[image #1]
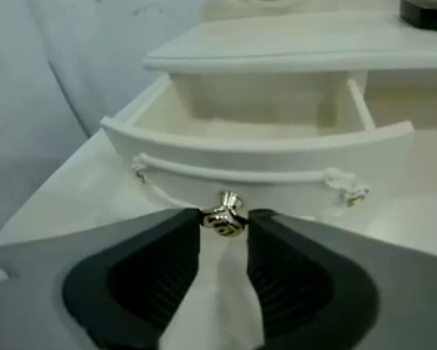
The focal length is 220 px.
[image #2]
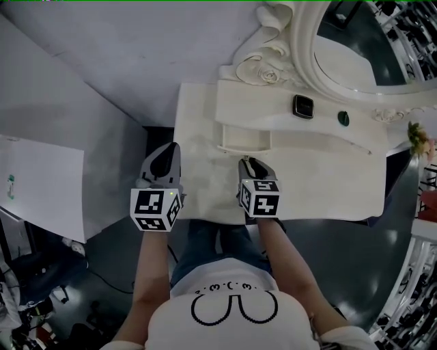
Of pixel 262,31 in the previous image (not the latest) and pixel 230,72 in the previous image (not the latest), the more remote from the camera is pixel 262,31 in the previous image (not the latest).
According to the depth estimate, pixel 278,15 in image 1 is 0.199 metres from the camera.
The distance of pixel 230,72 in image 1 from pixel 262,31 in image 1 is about 0.069 metres.
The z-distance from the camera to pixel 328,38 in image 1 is 0.126 metres.
